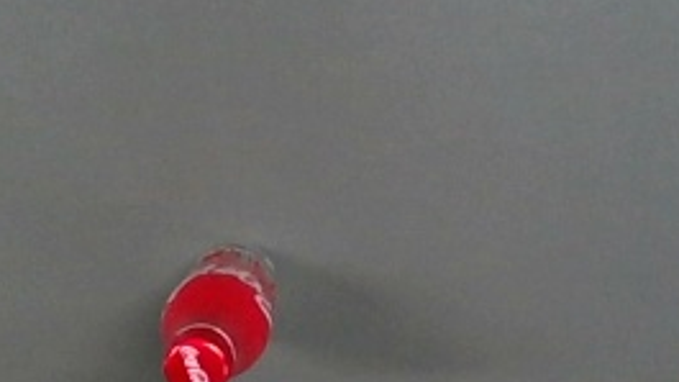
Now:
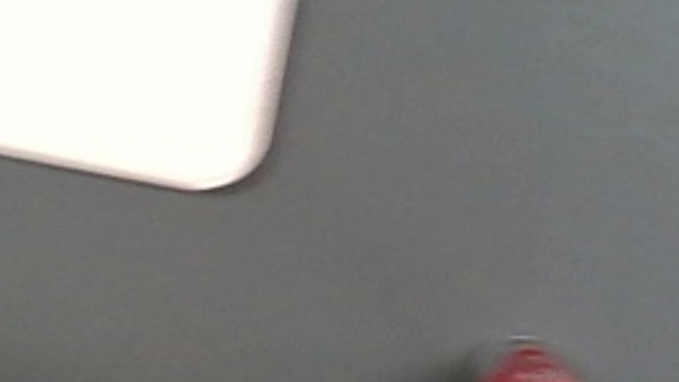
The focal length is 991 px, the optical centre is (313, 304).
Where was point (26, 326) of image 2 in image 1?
out of view
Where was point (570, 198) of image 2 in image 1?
[221, 94]
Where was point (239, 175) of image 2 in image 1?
out of view
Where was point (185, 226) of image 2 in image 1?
out of view
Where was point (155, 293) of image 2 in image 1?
out of view
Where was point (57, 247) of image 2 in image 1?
out of view
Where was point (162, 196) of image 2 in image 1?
out of view
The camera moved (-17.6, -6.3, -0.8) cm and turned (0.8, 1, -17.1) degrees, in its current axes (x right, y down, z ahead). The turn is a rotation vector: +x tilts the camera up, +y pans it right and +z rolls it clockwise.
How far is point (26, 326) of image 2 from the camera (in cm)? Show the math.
Match in image 1: out of view, so can't triangulate
Depth ≈ 59.9 cm
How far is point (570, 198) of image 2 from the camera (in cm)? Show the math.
Match in image 1: (221, 94)
Lens distortion: small
Corrected for the turn = (221, 94) rotated by (-0.8, -1, 17.1) degrees = (268, 88)
Shift in x = 268 − 570 = -302 px
Pixels from centre = 268 − 313 = -45 px
Depth = (focal length × move right − pixels from centre × move ahead) ÷ shift = (991 × (-17.6) − (-45) × (-0.8)) ÷ (-302) = (-17441.6 − 36) ÷ (-302) = -17477.6 ÷ (-302) = 57.9 cm
